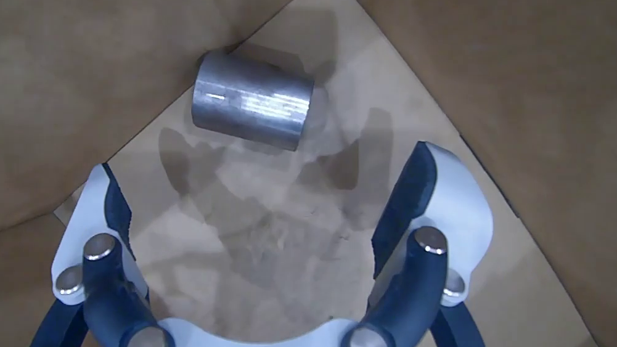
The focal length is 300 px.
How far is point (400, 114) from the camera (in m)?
0.162
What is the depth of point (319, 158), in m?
0.167
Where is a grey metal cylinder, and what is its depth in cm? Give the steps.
Position in the image: (246, 98)
Edge pixels: (195, 85), (307, 114)
Size in pixels = √((307 - 195)² + (114 - 85)²) = 116 px
Real size ≈ 5.1 cm
Distance from the camera = focal length · real size / size in pixels = 300 · 5.1 / 116 = 13.2 cm
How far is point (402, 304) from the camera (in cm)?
6.2
